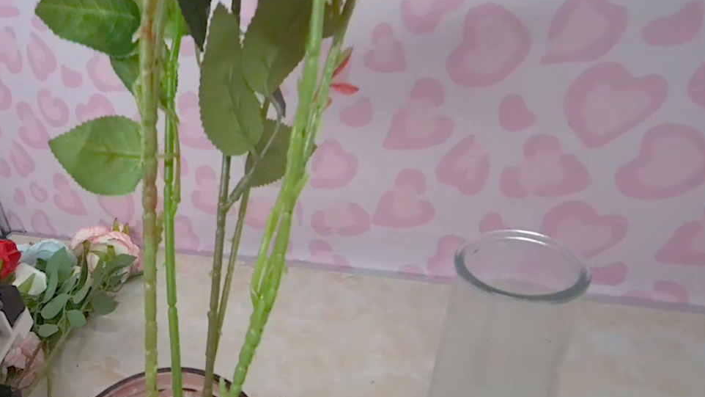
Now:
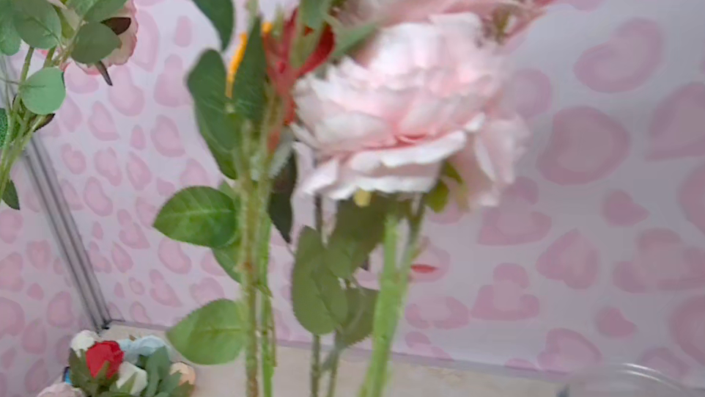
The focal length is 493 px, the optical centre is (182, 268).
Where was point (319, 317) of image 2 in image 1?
[231, 134]
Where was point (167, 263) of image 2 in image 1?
hidden
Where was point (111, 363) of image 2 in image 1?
[6, 262]
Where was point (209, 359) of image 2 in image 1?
[104, 188]
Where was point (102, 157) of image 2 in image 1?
[0, 39]
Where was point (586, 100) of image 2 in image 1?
out of view
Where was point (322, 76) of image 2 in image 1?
out of view
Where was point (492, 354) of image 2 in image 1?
[387, 260]
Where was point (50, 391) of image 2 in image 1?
out of view
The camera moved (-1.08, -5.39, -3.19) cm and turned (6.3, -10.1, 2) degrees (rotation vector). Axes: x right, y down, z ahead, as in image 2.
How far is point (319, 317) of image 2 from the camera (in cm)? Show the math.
Same point in image 1: (231, 134)
Lens distortion: small, but non-square pixels can throw off triangulation
Depth ≈ 23.5 cm
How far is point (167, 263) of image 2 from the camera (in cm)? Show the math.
Same point in image 1: hidden, so can't triangulate
Depth ≈ 87.6 cm
